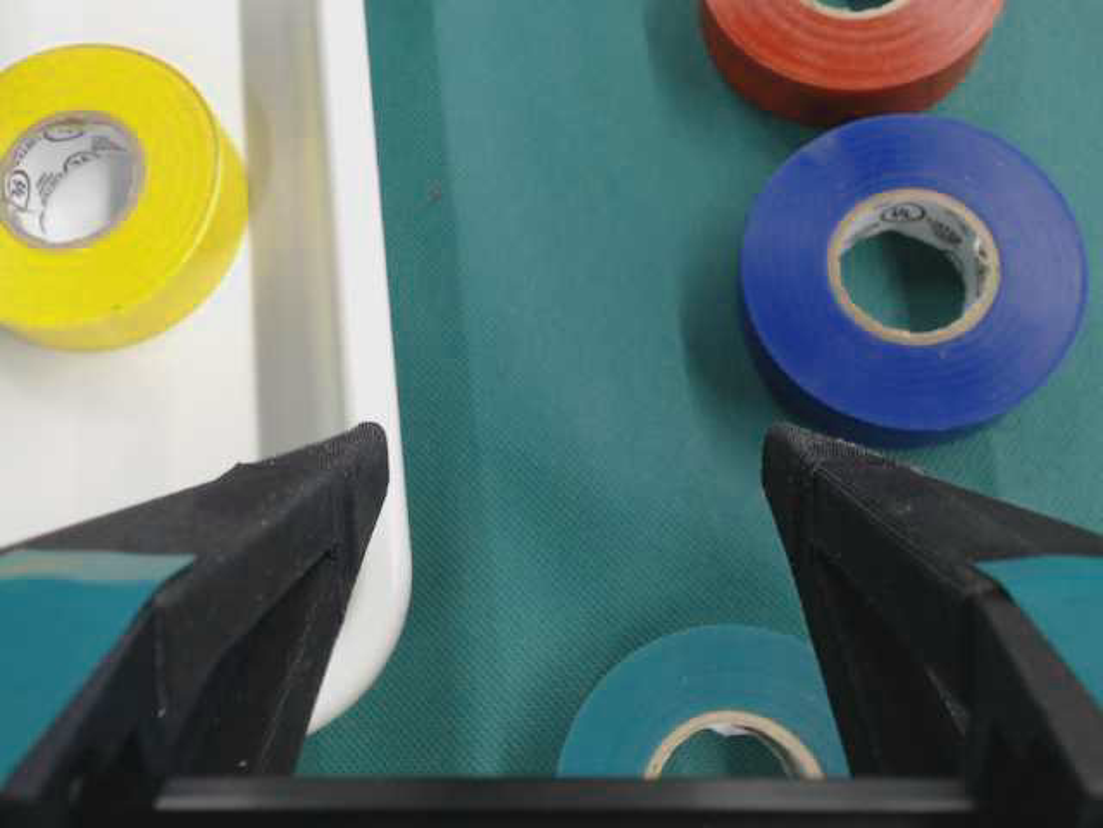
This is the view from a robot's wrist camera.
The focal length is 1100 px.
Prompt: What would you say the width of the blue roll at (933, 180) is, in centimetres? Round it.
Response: 7 centimetres

